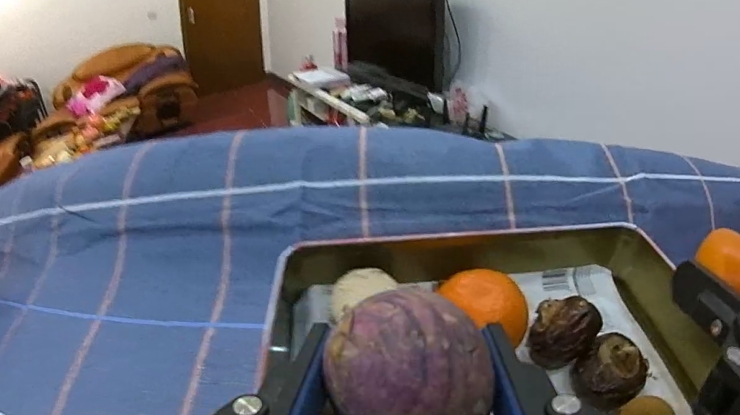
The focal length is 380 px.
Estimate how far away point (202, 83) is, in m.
3.445
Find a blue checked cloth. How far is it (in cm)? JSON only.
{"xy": [132, 262], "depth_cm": 21.5}
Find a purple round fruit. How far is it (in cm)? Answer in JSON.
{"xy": [408, 365], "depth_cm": 8.1}
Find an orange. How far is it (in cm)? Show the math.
Pixel: (487, 295)
Endpoints: (459, 273), (527, 329)
Apparent size = √((527 - 459)² + (329 - 273)²) = 88 px
Actual size ≈ 4.1 cm
Distance from the camera = focal length · actual size / apparent size = 380 · 4.1 / 88 = 17.7 cm
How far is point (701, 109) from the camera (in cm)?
72.9
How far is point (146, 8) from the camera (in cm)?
264.9
